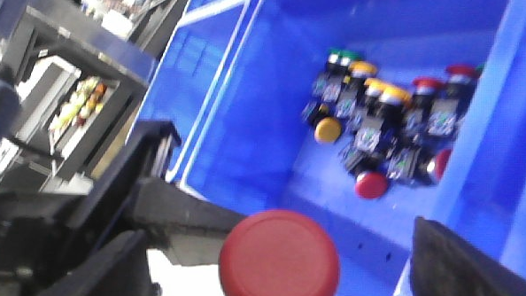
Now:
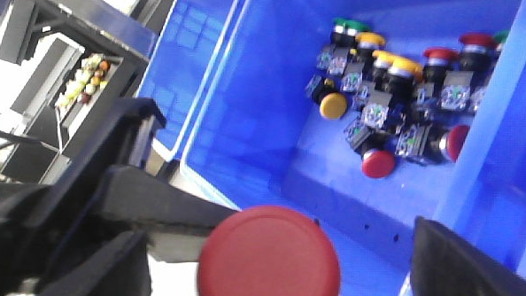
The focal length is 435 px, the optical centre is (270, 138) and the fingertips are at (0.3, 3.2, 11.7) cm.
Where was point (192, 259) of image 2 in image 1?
[206, 261]
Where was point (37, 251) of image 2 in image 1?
[78, 248]
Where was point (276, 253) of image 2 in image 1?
[286, 248]
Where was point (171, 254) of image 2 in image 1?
[188, 256]
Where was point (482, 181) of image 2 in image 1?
[463, 198]
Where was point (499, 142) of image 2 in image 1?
[479, 163]
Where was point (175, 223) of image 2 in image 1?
[195, 227]
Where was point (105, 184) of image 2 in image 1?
[135, 193]
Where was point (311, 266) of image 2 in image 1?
[315, 259]
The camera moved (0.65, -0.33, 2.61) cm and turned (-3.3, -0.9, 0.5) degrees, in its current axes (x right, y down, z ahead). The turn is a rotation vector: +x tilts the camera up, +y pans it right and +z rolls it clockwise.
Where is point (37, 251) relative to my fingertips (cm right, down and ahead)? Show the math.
Match in image 1: (78, 248)
Lens distortion: small
With the camera's turn undone = (78, 248) rotated by (3.3, 0.9, -0.5) degrees = (89, 223)
Shift in x = 89 - 37 = 52 px
Pixels from centre = 89 - 270 = -181 px
Depth = (focal length * move right - pixels from centre * move ahead) / shift = (435 * 0.65 - (-181) * 2.61) / 52 = (282.75 - (-472.41)) / 52 = 755.16 / 52 = 14.5 cm
Right of the camera = (x - centre x) * depth / focal length = (37 - 270) * 14.5 / 435 = -7.8 cm
Down from the camera = (y - centre y) * depth / focal length = (251 - 138) * 14.5 / 435 = 3.8 cm
From the fingertips = (right, down, depth) - fingertips = (-7.8, 3.8, 14.5) - (0.3, 3.2, 11.7) = (-8.1, 0.6, 2.8) cm
Would closing now pinch that exact spot? no
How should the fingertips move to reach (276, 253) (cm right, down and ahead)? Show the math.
Match in image 1: (286, 248)
Lens distortion: small
With the camera's turn undone = (286, 248) rotated by (3.3, 0.9, -0.5) degrees = (293, 222)
Shift in y = 222 - 253 = -31 px
Pixels from centre = 222 - 138 = 84 px
Depth = (focal length * move down - pixels from centre * move ahead) / shift = (435 * (-0.33) - 84 * 2.61) / (-31) = (-143.55 - 219.24) / (-31) = -362.79 / (-31) = 11.7 cm
Right of the camera = (x - centre x) * depth / focal length = (276 - 270) * 11.7 / 435 = 0.2 cm
Down from the camera = (y - centre y) * depth / focal length = (253 - 138) * 11.7 / 435 = 3.1 cm
From the fingertips = (right, down, depth) - fingertips = (0.2, 3.1, 11.7) - (0.3, 3.2, 11.7) = (-0.1, -0.1, 0.0) cm
Would closing now pinch that exact spot? yes
